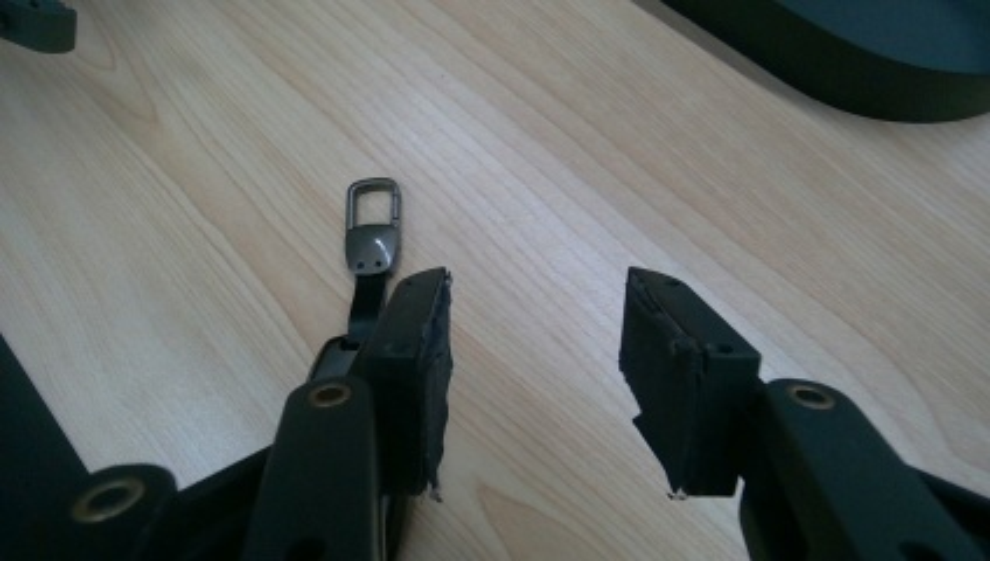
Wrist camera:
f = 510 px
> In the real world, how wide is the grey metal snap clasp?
about 0.020 m
